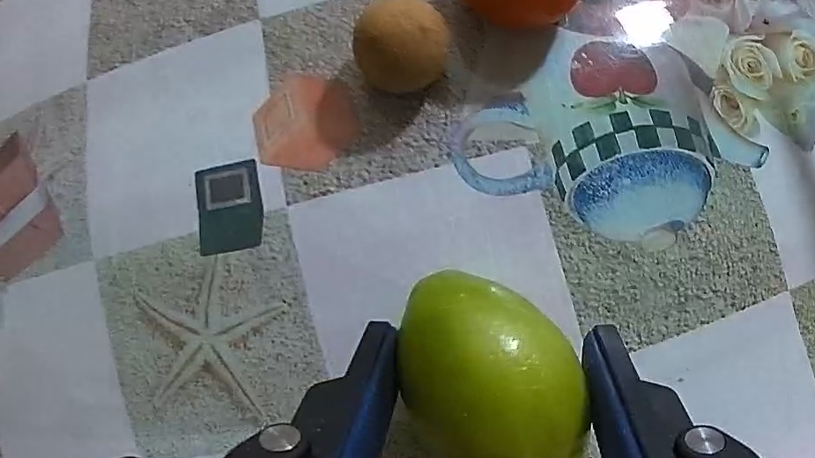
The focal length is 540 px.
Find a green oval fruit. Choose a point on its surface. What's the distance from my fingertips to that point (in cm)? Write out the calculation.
Where the fingertips would meet: pixel (483, 334), depth ≈ 13.1 cm
Green oval fruit: pixel (490, 394), depth ≈ 9.6 cm
Ahead = object depth − fingertip depth = 9.6 − 13.1 = -3.5 cm
Right of the fingertips ≈ 0.1 cm
Down from the fingertips ≈ 0.3 cm
Straight-line distance = √(ahead² + right² + down²) = √((-3.5)² + 0.1² + 0.3²) = 3.5 cm
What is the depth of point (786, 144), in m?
0.15
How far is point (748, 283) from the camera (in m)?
0.14
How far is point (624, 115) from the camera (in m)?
0.15
